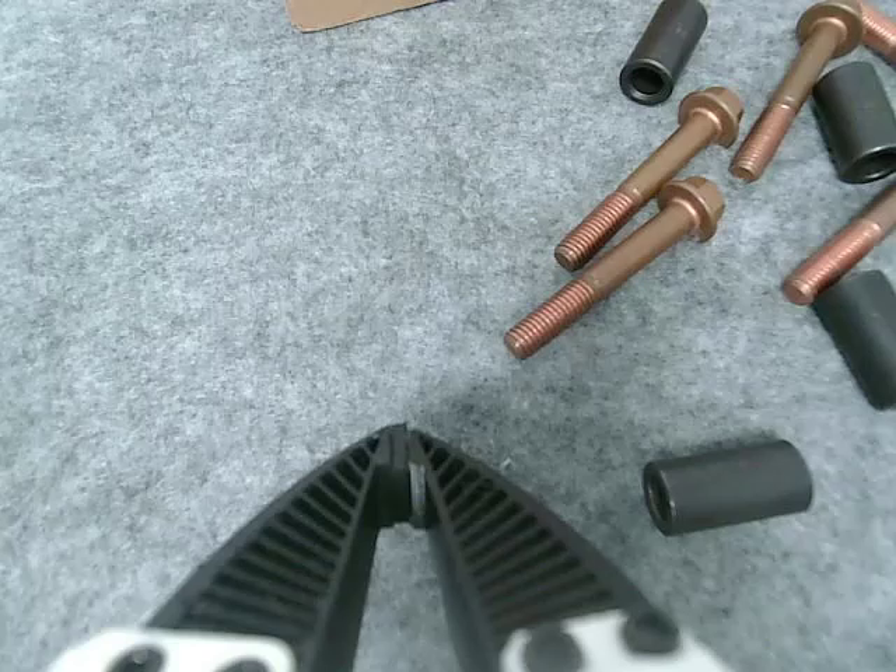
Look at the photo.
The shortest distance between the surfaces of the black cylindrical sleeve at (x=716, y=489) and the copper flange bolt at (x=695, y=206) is 41 mm.
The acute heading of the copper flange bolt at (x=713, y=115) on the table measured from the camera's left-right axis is 40 deg.
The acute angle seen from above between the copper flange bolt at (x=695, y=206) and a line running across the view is 33 deg.
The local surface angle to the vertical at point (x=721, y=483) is 88 deg.
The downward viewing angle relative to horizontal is 66 deg.
